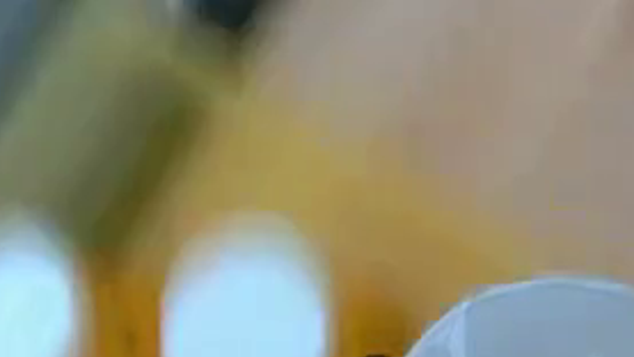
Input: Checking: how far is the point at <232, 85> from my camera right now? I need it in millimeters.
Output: 289 millimeters.
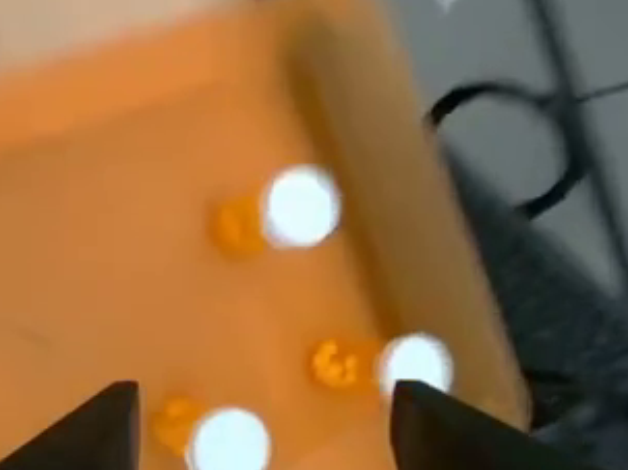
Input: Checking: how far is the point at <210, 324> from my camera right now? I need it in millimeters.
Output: 273 millimeters.
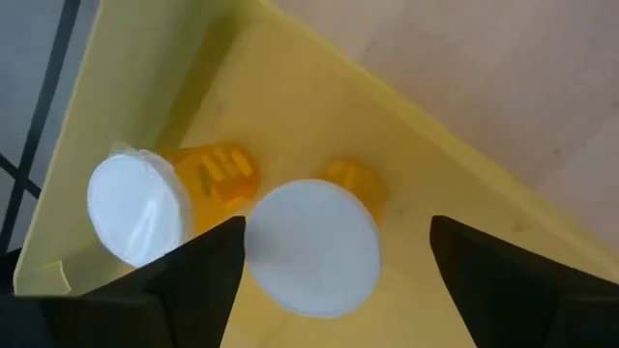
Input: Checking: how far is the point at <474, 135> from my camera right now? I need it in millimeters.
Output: 135 millimeters.
